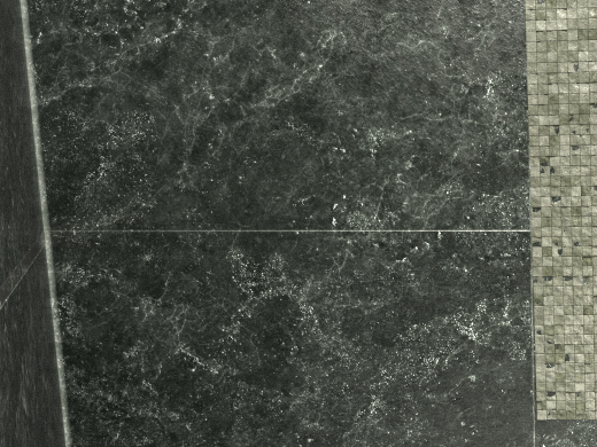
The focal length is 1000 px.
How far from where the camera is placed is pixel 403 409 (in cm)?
213

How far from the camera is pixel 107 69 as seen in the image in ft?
7.34

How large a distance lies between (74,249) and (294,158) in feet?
1.74

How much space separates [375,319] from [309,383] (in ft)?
0.68

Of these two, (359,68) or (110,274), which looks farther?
(110,274)

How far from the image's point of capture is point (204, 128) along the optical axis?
2.19 meters

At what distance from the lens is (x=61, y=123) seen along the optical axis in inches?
90.1

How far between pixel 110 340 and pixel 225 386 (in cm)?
27

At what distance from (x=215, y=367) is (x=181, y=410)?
0.13 metres

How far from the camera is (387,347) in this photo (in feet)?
6.96

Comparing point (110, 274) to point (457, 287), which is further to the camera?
point (110, 274)

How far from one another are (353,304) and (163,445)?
54 cm

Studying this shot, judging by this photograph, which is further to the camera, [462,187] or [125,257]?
[125,257]

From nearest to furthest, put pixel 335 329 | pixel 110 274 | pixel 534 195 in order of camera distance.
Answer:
pixel 534 195 < pixel 335 329 < pixel 110 274

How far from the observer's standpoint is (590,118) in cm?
193

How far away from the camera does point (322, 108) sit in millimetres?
2103

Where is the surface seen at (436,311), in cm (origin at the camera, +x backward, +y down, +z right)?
(-208, 18, 28)

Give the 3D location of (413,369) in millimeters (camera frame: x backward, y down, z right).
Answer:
(-2111, 308, 237)

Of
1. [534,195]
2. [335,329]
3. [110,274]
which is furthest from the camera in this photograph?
[110,274]

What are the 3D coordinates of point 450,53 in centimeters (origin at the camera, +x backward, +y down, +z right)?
(-200, -34, 30)

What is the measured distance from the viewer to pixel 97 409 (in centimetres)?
235

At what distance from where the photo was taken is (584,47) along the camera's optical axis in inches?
75.3

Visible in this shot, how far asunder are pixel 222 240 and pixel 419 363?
0.49 m
